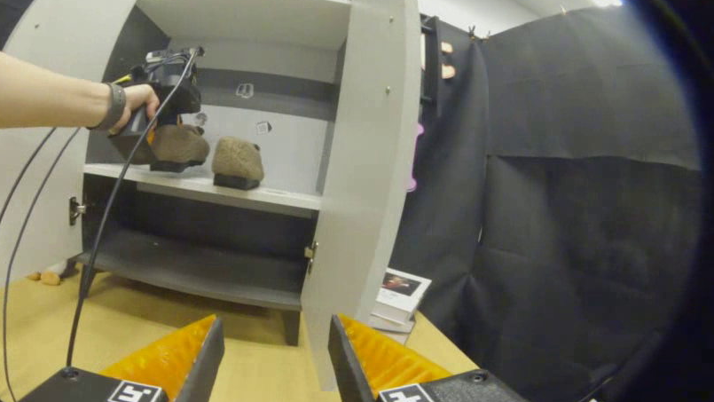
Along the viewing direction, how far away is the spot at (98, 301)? It's 13.4 in away.
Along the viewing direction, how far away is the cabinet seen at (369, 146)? It's 10.4 in away.
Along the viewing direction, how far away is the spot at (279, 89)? It's 26.1 in away.
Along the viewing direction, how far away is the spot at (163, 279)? It's 14.3 in away.
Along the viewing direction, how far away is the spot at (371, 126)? It's 10.5 in away.
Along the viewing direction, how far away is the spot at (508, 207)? It's 41.4 in away.
